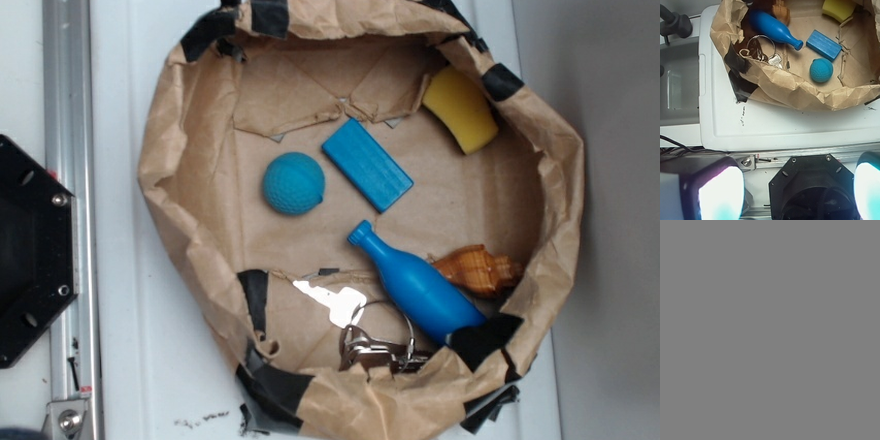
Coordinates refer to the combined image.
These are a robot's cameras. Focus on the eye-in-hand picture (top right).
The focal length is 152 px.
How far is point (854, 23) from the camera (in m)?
0.276
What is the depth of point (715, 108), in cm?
28.1
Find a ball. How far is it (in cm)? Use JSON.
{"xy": [821, 69], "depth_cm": 25.0}
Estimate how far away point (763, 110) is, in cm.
27.9
